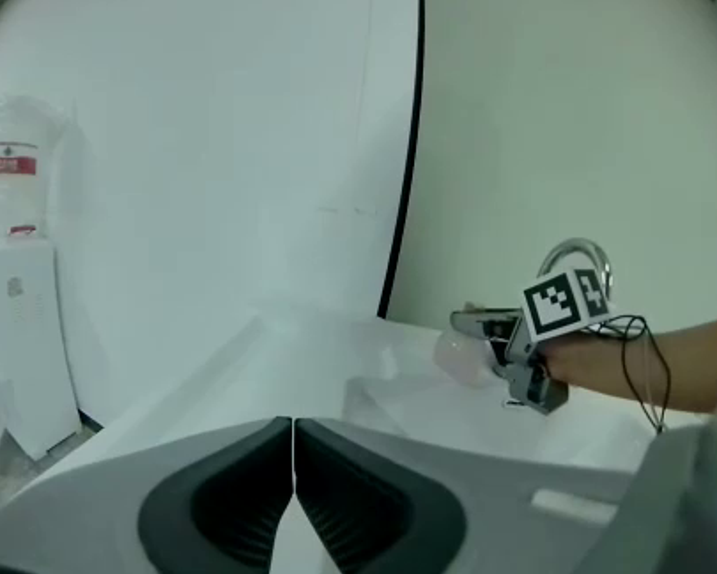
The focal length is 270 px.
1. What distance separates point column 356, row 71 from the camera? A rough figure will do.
I'd estimate 44 cm.
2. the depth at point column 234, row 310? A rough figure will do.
54 cm.
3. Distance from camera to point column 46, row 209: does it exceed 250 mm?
Yes.
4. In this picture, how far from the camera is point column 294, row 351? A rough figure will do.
Point column 294, row 351 sits about 44 cm away.
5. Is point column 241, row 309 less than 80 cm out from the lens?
Yes.
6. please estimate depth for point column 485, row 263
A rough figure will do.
66 cm or so.
